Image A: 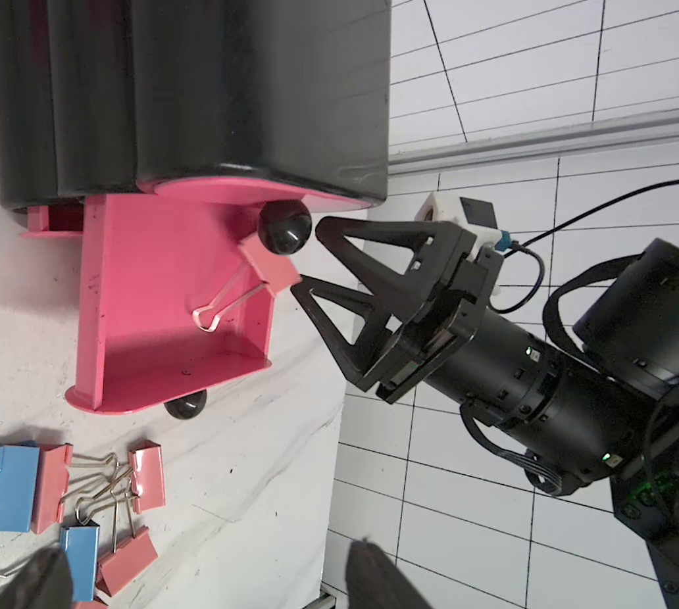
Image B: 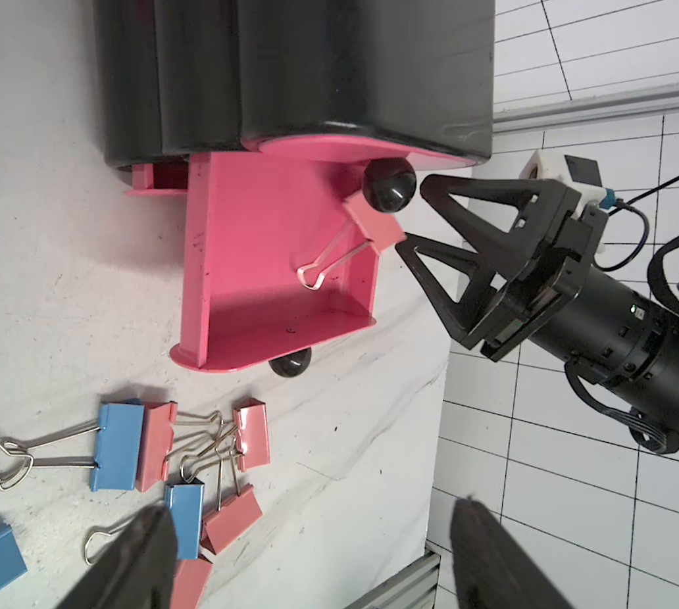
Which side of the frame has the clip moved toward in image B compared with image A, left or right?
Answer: right
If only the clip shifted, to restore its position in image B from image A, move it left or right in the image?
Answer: right
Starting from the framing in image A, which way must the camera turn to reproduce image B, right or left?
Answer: left
